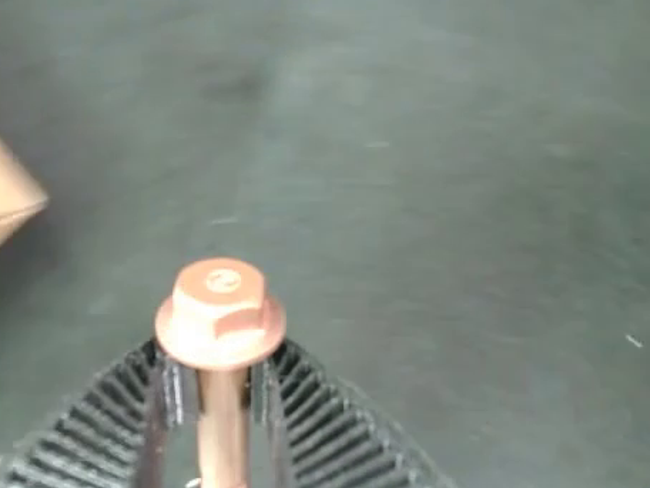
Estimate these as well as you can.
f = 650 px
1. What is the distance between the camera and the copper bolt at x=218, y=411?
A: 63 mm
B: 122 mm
B
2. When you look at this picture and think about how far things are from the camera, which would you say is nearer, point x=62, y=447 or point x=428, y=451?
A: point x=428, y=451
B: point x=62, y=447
B
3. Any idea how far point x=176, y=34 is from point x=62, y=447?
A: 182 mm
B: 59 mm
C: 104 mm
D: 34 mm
C
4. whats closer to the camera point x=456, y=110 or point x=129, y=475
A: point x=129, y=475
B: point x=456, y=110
A
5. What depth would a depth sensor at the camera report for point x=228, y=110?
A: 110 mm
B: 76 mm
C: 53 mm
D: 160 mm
D
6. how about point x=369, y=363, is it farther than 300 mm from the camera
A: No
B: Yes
A
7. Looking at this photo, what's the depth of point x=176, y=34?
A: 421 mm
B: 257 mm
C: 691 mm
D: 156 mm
D
